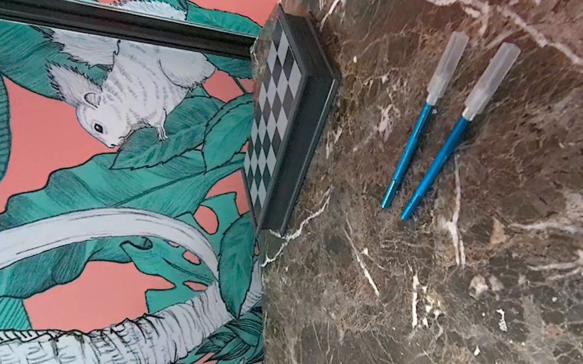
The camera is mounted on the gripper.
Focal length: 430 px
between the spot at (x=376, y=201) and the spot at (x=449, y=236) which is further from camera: the spot at (x=376, y=201)
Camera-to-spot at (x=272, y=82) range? 53.6 cm
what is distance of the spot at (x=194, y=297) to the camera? 72.3 cm
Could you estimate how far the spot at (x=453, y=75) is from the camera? 28.6 cm
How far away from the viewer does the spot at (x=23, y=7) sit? 70.5 cm
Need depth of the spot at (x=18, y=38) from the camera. 71.6 cm
